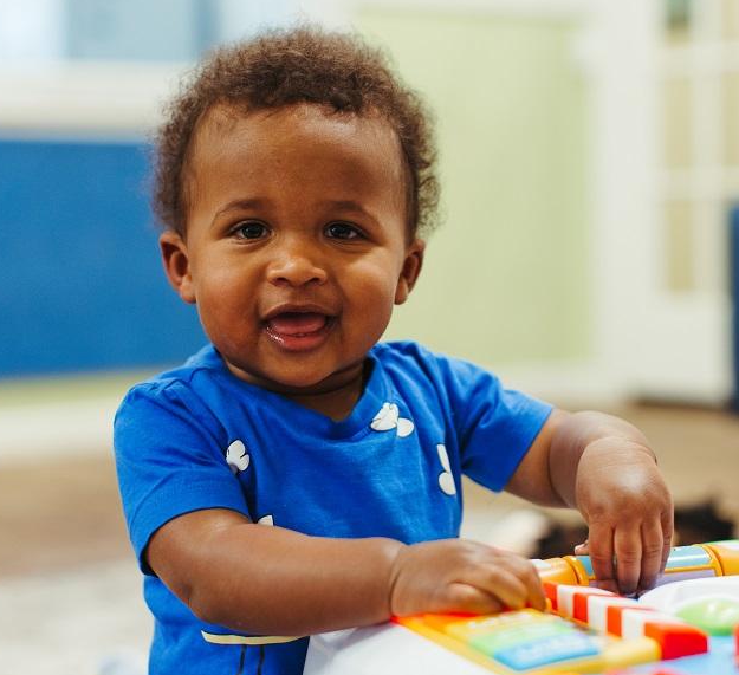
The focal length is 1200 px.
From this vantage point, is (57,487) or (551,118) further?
(551,118)

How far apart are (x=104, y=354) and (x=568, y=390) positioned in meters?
1.39

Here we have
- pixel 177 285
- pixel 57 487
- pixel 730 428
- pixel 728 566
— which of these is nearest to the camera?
pixel 728 566

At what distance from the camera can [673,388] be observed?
3340mm

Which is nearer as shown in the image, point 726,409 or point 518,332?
point 726,409

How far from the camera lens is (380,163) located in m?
0.73

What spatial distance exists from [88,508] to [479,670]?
178 centimetres

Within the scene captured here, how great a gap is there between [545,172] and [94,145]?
135 cm

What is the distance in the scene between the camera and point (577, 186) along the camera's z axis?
11.7 ft

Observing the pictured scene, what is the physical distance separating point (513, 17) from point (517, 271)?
73 cm

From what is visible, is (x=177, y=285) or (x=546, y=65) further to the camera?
(x=546, y=65)

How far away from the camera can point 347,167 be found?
0.70m

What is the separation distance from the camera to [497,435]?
2.69 ft

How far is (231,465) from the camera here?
0.68 m

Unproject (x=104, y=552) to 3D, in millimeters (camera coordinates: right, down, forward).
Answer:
(-393, 319, 1776)

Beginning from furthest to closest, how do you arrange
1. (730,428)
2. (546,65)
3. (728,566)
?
(546,65) → (730,428) → (728,566)

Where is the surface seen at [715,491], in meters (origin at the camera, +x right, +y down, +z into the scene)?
(0.59, 0.26, 2.03)

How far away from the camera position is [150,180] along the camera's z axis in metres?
0.85

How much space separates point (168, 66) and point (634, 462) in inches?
99.3

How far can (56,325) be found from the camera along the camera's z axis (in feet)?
9.31

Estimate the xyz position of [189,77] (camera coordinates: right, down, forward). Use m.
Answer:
(-0.13, -0.18, 0.84)

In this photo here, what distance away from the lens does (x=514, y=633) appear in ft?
1.55

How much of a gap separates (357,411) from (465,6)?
279cm
